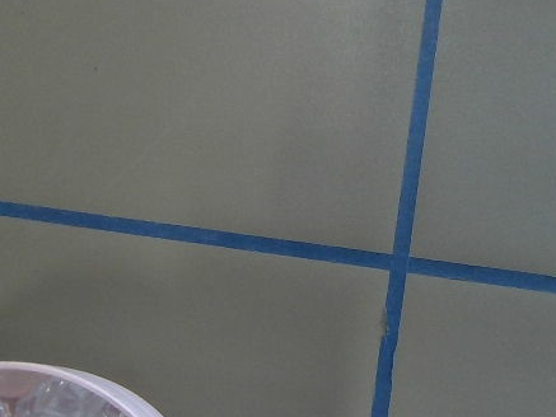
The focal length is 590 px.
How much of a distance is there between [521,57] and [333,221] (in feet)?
0.511

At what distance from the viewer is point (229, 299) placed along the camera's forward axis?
374 millimetres

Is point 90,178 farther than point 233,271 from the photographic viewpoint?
Yes

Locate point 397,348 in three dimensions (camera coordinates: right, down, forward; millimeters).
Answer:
(73, 85, 353)

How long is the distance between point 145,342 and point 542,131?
28.1 centimetres

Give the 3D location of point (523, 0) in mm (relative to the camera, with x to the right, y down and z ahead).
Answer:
(155, -132, 366)

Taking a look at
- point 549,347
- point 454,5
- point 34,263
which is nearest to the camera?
point 549,347

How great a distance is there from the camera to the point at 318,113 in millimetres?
379

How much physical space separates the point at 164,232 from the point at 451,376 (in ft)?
0.658

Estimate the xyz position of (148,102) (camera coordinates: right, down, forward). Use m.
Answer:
(-0.087, -0.071, 0.400)

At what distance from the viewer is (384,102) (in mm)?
373

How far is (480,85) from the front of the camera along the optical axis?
1.195 feet

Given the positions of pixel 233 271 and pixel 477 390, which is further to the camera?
pixel 233 271

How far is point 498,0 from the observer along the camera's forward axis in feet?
1.211

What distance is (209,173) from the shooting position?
38.7 centimetres

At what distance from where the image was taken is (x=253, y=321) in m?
0.369

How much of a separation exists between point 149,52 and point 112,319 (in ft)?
0.589

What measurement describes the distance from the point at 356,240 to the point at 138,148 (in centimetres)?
15.8

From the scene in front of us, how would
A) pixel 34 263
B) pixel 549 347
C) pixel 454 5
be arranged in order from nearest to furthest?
1. pixel 549 347
2. pixel 454 5
3. pixel 34 263

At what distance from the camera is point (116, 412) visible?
1.064 feet

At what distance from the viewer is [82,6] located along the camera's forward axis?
16.42 inches

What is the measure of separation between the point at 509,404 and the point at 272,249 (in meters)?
0.169

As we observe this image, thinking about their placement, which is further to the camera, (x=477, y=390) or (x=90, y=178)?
(x=90, y=178)
